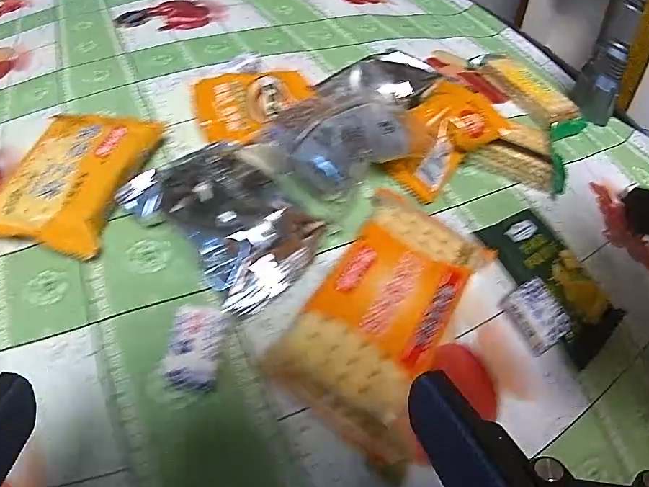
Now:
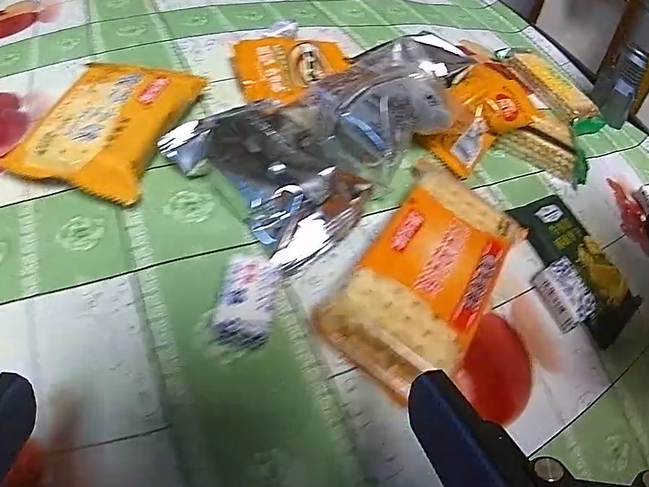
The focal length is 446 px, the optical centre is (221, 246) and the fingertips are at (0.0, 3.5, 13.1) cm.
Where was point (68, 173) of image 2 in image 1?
[33, 230]
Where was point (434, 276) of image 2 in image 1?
[382, 315]
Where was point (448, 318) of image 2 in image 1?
[397, 357]
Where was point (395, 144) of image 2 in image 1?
[348, 177]
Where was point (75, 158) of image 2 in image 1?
[37, 216]
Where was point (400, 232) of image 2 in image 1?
[349, 271]
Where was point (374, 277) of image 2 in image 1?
[320, 320]
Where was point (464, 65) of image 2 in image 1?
[431, 82]
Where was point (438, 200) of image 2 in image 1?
[391, 234]
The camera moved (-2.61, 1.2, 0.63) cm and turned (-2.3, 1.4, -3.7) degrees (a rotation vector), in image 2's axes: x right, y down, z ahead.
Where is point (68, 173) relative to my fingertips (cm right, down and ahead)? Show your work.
In image 1: (33, 230)
Lens distortion: too large to triangulate
Estimated depth ~ 19.9 cm
Right of the camera ~ -7.2 cm
Down from the camera ~ -3.4 cm
Offset = (right, down, depth) - fingertips = (-7.2, -3.4, 19.9) - (0.0, 3.5, 13.1) = (-7.2, -6.9, 6.8) cm
Between the fingers? no
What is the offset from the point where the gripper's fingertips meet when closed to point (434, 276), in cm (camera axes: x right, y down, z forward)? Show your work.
In image 1: (382, 315)
Lens distortion: too large to triangulate
Estimated depth ~ 16.2 cm
Right of the camera ~ 8.5 cm
Down from the camera ~ 1.2 cm
Offset = (right, down, depth) - fingertips = (8.5, 1.2, 16.2) - (0.0, 3.5, 13.1) = (8.5, -2.3, 3.1) cm
Between the fingers? no
